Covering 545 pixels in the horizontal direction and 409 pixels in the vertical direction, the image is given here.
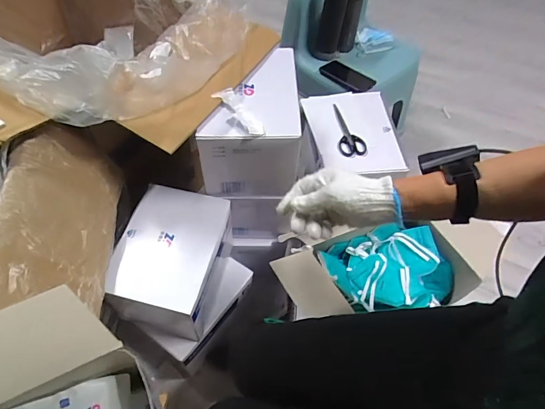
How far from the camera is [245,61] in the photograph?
0.794 m

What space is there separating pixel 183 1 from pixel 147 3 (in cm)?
9.5

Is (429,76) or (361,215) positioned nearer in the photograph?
(361,215)

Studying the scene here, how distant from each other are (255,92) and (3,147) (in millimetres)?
466

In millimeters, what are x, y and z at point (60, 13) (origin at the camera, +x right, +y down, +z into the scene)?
(-638, -572, 1105)

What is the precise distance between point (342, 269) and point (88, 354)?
50.2cm

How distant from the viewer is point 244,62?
2.601ft

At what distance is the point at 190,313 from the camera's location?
0.665 meters

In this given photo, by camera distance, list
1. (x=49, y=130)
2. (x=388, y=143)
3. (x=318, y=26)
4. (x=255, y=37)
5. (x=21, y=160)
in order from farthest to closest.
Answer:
1. (x=318, y=26)
2. (x=388, y=143)
3. (x=255, y=37)
4. (x=49, y=130)
5. (x=21, y=160)

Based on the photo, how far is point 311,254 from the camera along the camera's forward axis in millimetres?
722

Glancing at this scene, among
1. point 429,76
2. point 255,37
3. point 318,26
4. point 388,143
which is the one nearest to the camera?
point 255,37

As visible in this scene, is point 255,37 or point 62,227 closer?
point 62,227

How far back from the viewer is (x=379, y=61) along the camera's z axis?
1.263 m

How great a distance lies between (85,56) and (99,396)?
0.514 meters

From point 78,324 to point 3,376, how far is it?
3.74 inches

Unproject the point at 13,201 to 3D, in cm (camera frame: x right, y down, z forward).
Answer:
(-40.1, -0.5, 54.8)

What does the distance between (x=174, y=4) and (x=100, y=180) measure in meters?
0.506

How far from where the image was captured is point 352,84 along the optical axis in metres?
1.185

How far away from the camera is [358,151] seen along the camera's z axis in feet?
3.062

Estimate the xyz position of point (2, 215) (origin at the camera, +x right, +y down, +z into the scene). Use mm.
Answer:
(-401, 17, 523)

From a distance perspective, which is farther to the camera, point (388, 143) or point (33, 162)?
point (388, 143)

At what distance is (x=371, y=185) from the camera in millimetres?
496

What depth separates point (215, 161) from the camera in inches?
28.61
